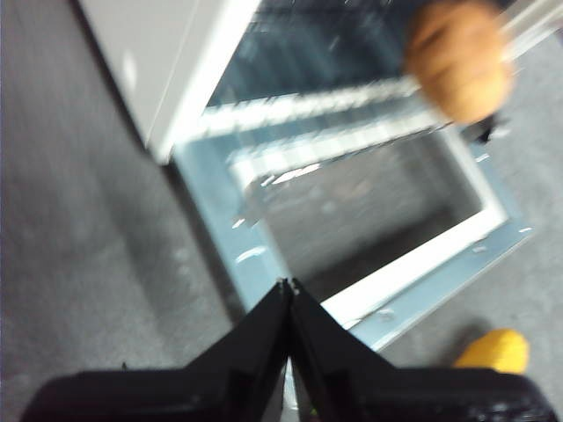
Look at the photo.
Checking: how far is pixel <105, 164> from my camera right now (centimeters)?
About 25.8 cm from the camera.
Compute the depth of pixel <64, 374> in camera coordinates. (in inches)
About 8.1 in from the camera.
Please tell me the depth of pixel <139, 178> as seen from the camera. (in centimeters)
I'd estimate 26.5 cm.
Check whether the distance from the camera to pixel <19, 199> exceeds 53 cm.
No
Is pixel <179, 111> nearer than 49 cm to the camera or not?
Yes
